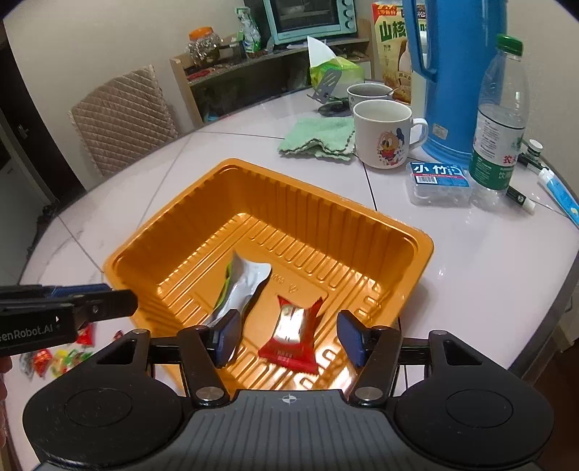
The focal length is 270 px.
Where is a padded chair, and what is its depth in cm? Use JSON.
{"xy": [122, 120], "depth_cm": 92.3}
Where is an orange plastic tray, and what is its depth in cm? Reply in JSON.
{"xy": [289, 202], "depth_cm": 29.2}
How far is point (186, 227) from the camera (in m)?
0.32
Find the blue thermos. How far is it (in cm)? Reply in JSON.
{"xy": [456, 73], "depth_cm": 25.1}
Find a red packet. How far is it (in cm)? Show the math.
Position in the image: (293, 333)
Edges: (287, 368), (293, 303)
Apparent size = √((293 - 287)² + (368 - 303)²) = 65 px
True size ≈ 5.6 cm
Depth = focal length · true size / apparent size = 270 · 5.6 / 65 = 23.3 cm
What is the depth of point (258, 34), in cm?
96.6
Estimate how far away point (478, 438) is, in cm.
3.4
